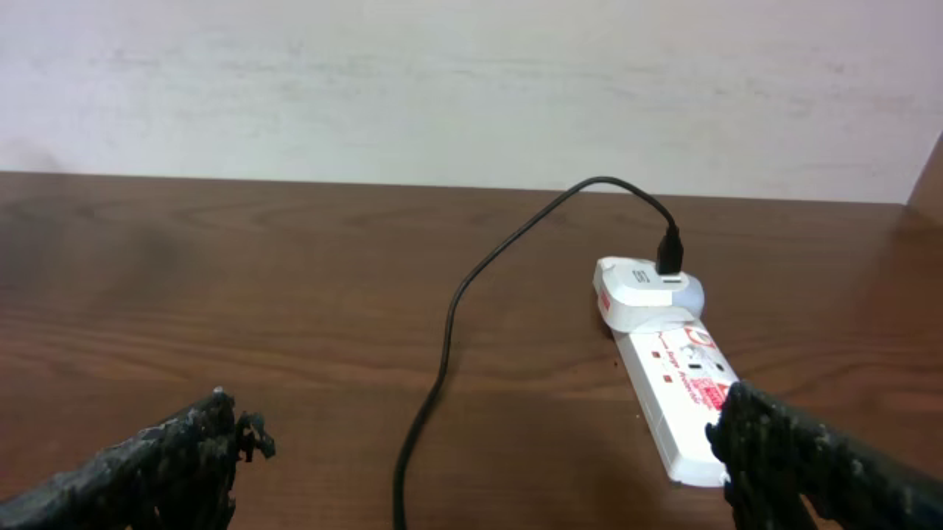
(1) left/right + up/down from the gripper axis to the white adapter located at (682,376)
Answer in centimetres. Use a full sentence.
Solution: In the tool frame, pointing the fingers straight at the white adapter located at (682,376) calls for a shift of 13.9 centimetres to the right and 12.4 centimetres down.
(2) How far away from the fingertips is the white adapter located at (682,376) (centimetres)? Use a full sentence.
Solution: Distance from the claw tips to the white adapter located at (682,376) is estimated at 25.8 centimetres.
